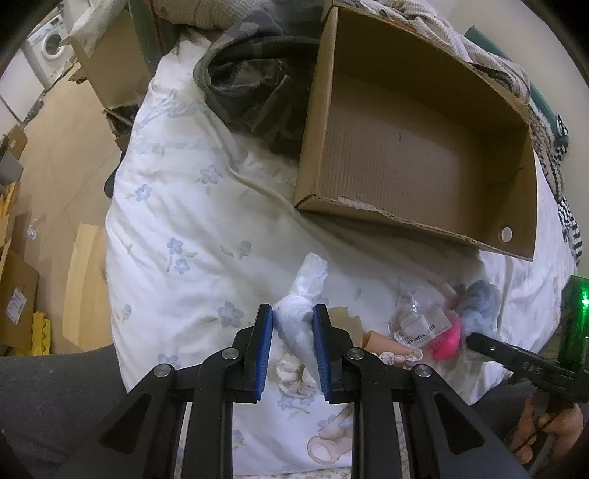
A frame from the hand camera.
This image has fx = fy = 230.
The camera is separated from pixel (475, 216) by 23.7 cm.
The distance of pixel (363, 328) from pixel (416, 216) is about 13.6 cm.
The estimated depth of pixel (363, 328) from the camera is 19.2 cm.
Of pixel (181, 359) and pixel (270, 123), the one with the larger depth is pixel (270, 123).
In the real scene, pixel (270, 123) and pixel (455, 268) are separated by 26.5 cm, point to point.
The range from the camera to pixel (416, 216) is 22.4 cm.
The estimated depth of pixel (309, 221) from the camera is 20.2 cm.
